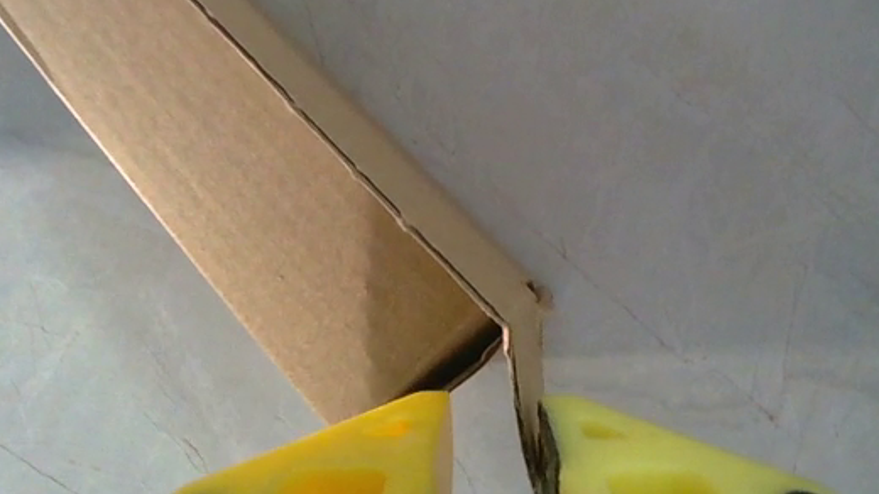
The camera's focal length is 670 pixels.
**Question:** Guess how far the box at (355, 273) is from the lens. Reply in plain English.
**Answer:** The camera depth at the box is 118 millimeters.

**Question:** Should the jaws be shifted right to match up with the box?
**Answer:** no

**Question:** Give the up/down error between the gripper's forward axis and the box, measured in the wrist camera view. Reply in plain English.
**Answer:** Measured in the wrist cam image, the box's vertical distance from the end effector's aim line is 5 millimeters up.

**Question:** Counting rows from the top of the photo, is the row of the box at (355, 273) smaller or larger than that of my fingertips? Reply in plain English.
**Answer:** The row number is smaller for the box at (355, 273).

